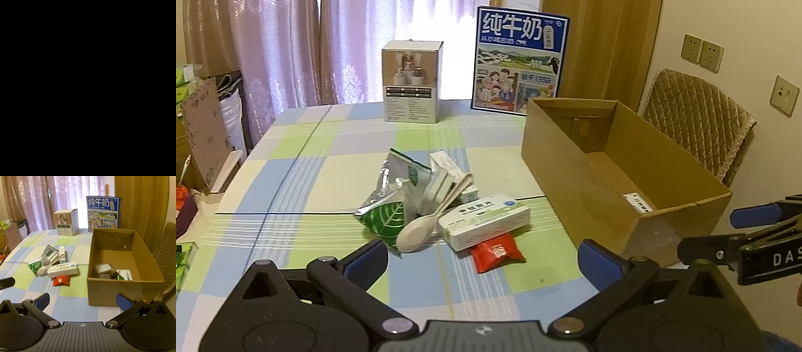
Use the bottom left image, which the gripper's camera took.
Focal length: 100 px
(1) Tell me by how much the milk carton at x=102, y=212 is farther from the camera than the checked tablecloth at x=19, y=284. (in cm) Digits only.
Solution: 22.1
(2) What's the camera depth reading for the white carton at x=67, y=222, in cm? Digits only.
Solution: 63.3
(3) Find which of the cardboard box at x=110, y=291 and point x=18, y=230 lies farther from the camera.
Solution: point x=18, y=230
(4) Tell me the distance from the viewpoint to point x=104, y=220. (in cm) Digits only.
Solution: 62.9
